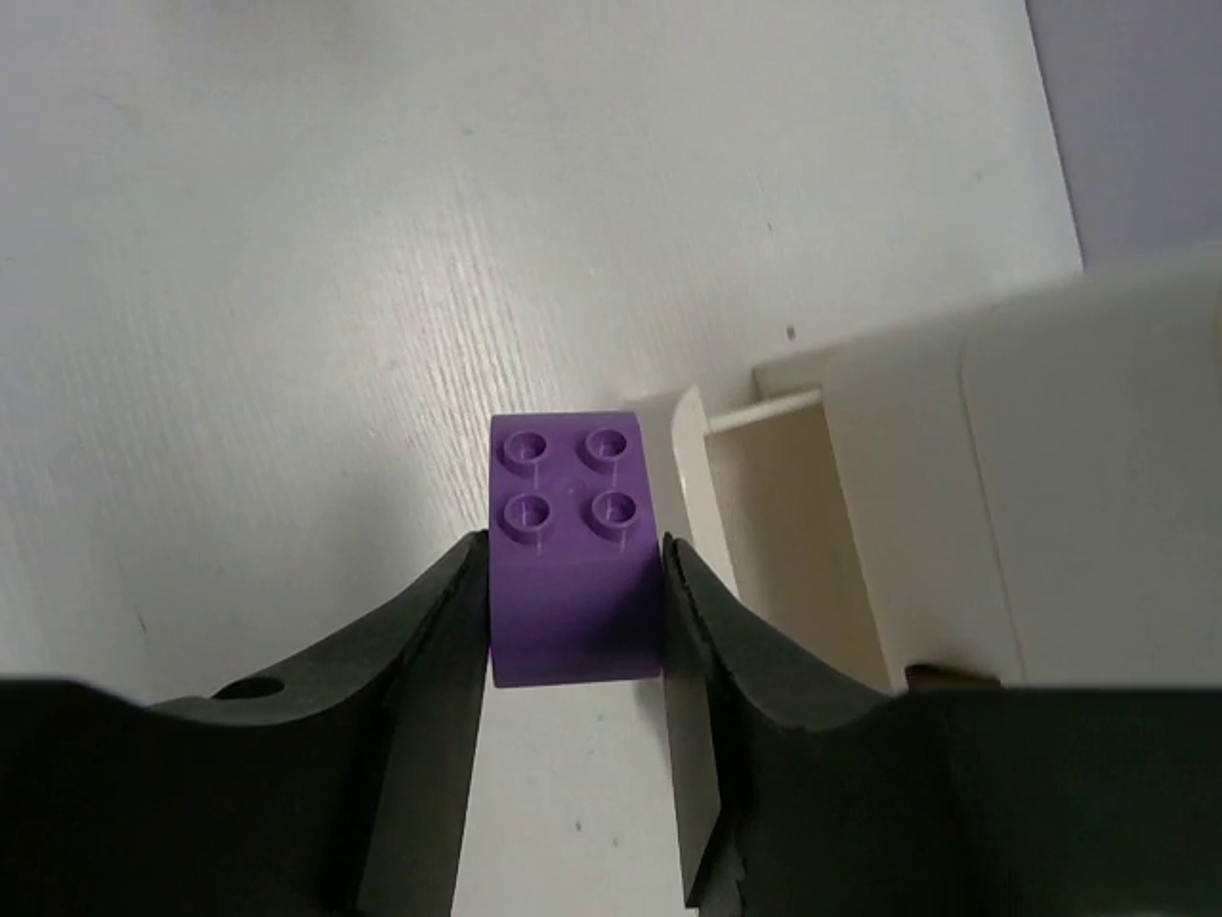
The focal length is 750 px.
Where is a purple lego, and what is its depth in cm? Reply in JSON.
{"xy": [575, 568], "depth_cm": 13.2}
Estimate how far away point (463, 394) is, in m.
0.34
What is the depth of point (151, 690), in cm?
29.8
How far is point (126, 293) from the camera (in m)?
0.29
